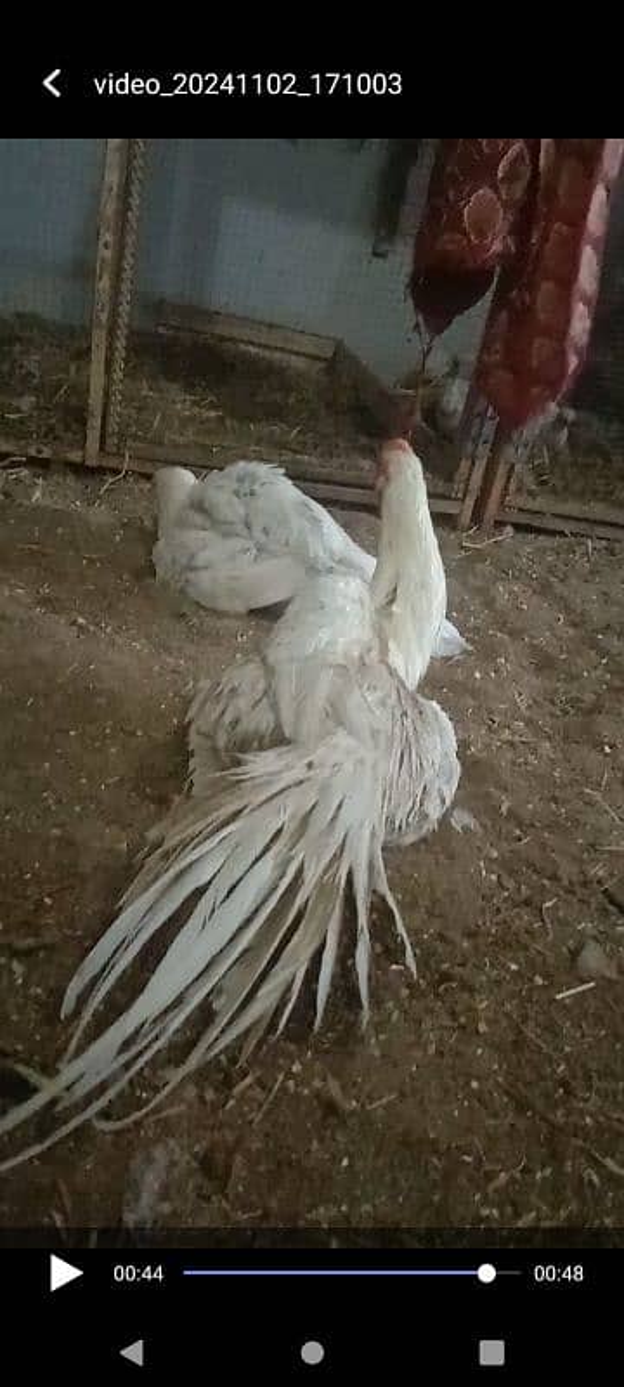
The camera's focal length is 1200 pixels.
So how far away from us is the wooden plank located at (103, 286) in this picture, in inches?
About 66.6 in
